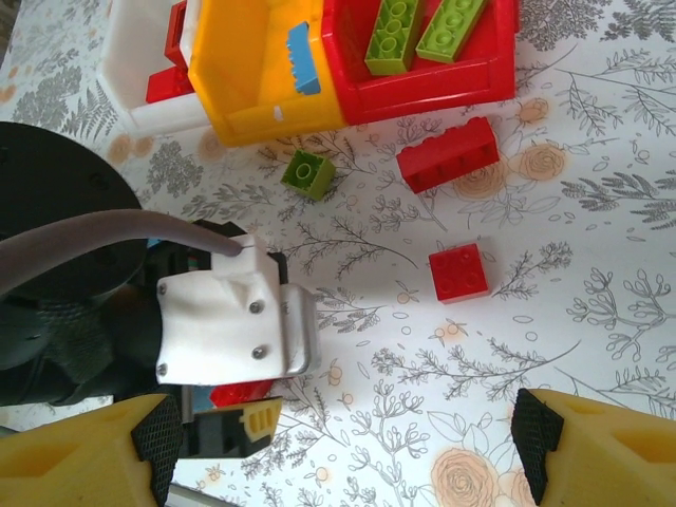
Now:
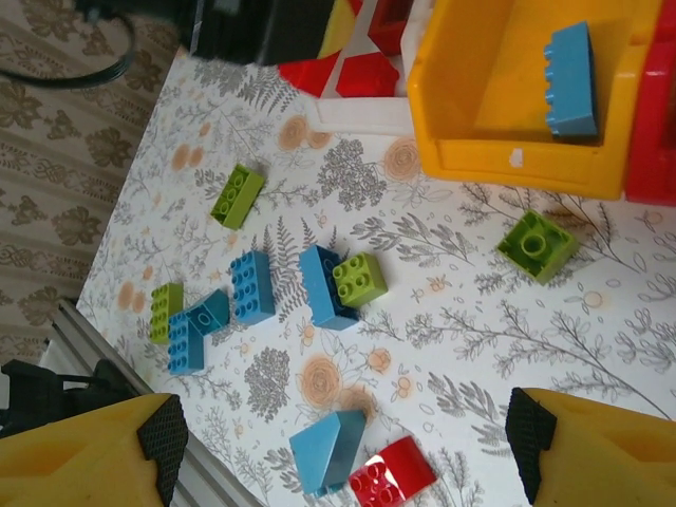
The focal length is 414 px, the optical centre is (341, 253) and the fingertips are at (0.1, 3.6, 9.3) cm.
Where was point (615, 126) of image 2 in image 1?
[321, 74]
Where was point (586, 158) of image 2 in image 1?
[316, 101]
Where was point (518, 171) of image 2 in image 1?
[281, 123]
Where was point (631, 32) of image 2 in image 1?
[311, 14]
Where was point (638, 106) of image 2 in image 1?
[327, 58]
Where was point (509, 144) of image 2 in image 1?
[270, 104]
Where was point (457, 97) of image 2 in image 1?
[234, 82]
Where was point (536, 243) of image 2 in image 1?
[305, 170]
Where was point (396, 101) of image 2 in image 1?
[191, 96]
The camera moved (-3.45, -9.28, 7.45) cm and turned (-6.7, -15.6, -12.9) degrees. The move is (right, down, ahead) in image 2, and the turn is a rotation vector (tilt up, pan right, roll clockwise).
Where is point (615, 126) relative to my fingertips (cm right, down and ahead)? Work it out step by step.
In image 1: (321, 74)
Lens distortion: small
Corrected for the turn = (321, 74) rotated by (6.7, 15.6, 12.9) degrees = (488, 18)
Disparity in x = 488 - 615 = -127 px
Pixels from centre = 488 - 341 = 147 px
Depth = (focal length * move right - pixels from centre * move ahead) / disparity = (414 * (-3.45) - 147 * 7.45) / (-127) = (-1428.3 - 1095.15) / (-127) = -2523.45 / (-127) = 19.9 cm
Right of the camera ≈ 13.4 cm
Down from the camera ≈ -6.2 cm
From the fingertips = (right, down, depth) - fingertips = (13.4, -6.2, 19.9) - (0.1, 3.6, 9.3) = (13.3, -9.8, 10.6) cm
Between the fingers? no
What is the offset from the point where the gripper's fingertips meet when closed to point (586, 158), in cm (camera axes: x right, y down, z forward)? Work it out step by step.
In image 1: (316, 101)
Lens distortion: small
Corrected for the turn = (316, 101) rotated by (6.7, 15.6, 12.9) degrees = (475, 49)
Disparity in x = 475 - 586 = -111 px
Pixels from centre = 475 - 341 = 134 px
Depth = (focal length * move right - pixels from centre * move ahead) / disparity = (414 * (-3.45) - 134 * 7.45) / (-111) = (-1428.3 - 998.3) / (-111) = -2426.6 / (-111) = 21.9 cm
Right of the camera ≈ 13.2 cm
Down from the camera ≈ -5.1 cm
From the fingertips = (right, down, depth) - fingertips = (13.2, -5.1, 21.9) - (0.1, 3.6, 9.3) = (13.1, -8.7, 12.6) cm
Between the fingers? no
